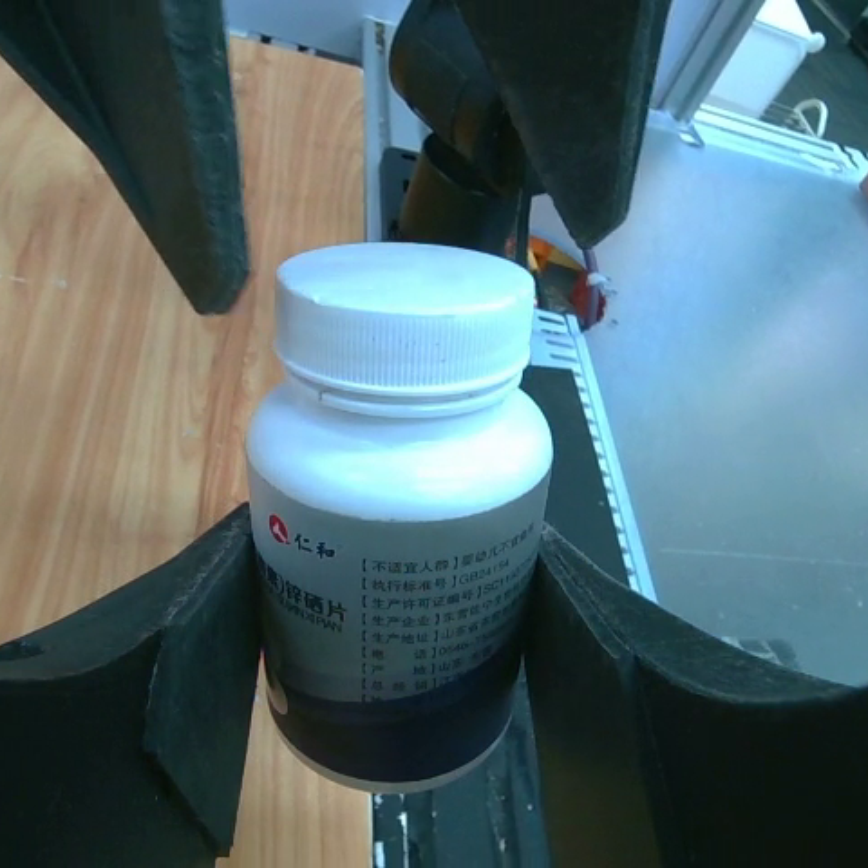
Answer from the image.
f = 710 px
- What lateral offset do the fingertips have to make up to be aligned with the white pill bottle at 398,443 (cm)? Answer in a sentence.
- For the fingers to line up with the white pill bottle, the hand should shift 0.1cm to the right.
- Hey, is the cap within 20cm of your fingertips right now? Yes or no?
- yes
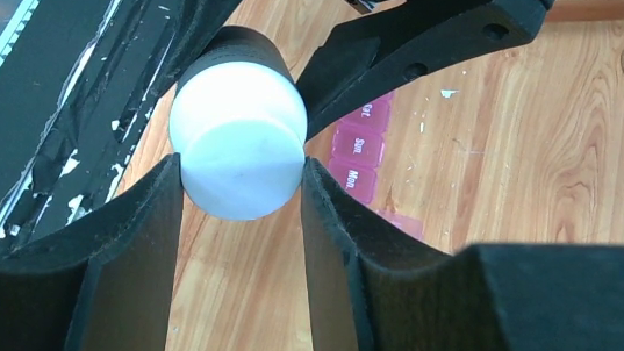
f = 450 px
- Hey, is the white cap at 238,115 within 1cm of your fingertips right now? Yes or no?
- no
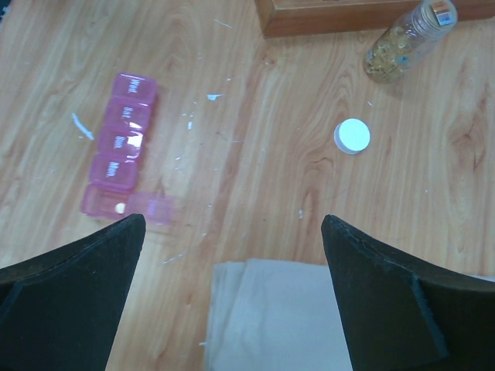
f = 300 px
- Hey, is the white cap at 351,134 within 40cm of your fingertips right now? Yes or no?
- yes
